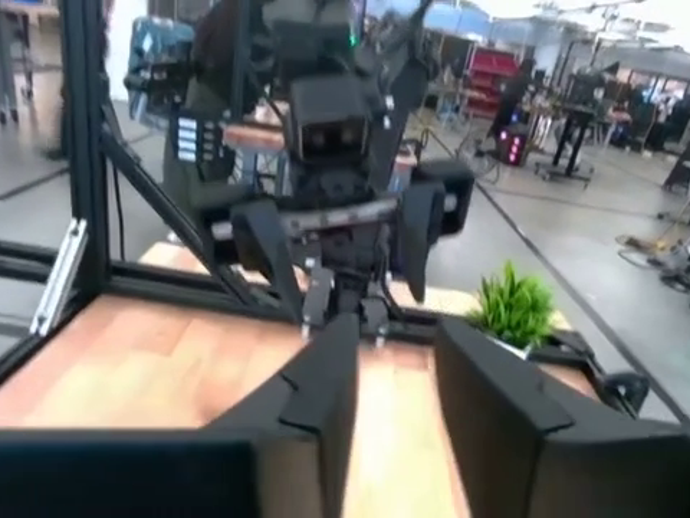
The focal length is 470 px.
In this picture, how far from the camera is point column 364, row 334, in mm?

662 mm

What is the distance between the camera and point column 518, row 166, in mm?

5452 mm

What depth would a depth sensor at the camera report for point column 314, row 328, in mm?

668 mm

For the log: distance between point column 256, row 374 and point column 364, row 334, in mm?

167 mm

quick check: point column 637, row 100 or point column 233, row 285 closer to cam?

point column 233, row 285

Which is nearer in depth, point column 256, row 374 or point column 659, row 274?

point column 256, row 374

